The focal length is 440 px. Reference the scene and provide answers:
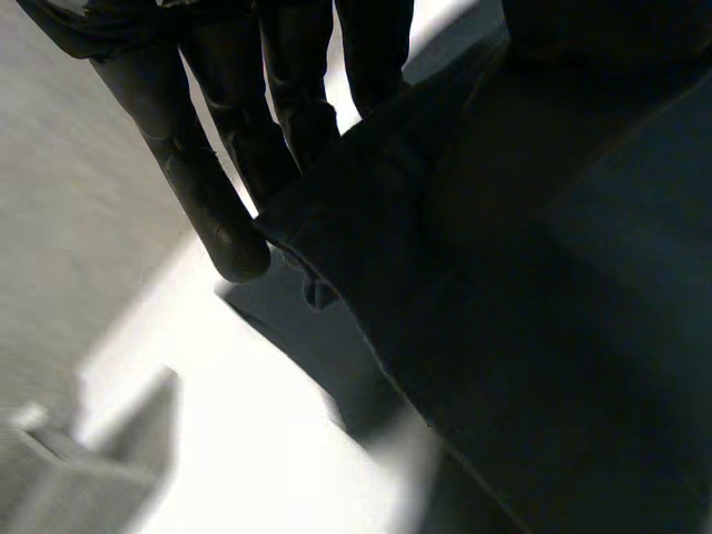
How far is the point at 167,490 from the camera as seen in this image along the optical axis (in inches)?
12.21

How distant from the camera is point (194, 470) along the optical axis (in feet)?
1.011

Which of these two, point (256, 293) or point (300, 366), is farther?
point (256, 293)

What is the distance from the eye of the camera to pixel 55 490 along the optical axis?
0.362m

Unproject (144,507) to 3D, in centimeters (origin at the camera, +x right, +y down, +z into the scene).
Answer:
(-15.4, 17.2, 31.3)

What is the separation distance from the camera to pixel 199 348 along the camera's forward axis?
43.2cm

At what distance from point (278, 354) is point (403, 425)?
0.133 metres

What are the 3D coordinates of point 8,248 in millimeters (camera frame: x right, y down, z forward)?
(-482, -31, 599)

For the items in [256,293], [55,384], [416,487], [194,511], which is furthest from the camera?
[55,384]

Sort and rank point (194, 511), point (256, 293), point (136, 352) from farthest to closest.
point (136, 352)
point (256, 293)
point (194, 511)

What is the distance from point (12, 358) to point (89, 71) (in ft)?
1.399

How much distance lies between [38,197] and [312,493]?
1.979 ft

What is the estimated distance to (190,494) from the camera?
0.294 meters

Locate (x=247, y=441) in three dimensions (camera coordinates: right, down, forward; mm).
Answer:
(-75, 116, 296)

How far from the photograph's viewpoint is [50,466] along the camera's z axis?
1.451ft

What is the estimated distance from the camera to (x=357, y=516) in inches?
8.67

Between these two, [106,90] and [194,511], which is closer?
[194,511]

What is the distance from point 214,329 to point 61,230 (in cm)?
36.4

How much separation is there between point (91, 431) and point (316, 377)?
13.17 inches

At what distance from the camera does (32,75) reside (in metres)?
0.584

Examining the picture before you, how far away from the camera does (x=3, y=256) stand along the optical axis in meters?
0.597

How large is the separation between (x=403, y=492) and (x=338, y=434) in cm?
5.5
